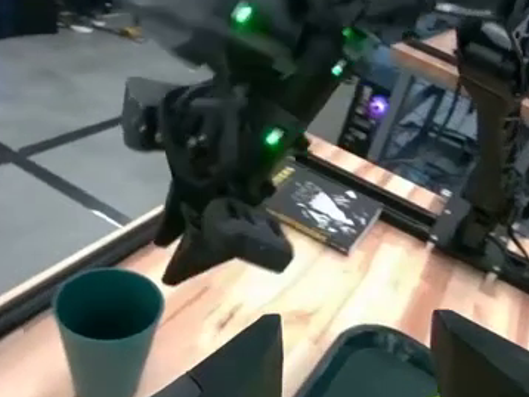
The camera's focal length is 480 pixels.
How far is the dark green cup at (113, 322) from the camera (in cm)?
42.1
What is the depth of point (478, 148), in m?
0.63
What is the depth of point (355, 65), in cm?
30.3
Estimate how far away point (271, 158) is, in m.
0.32
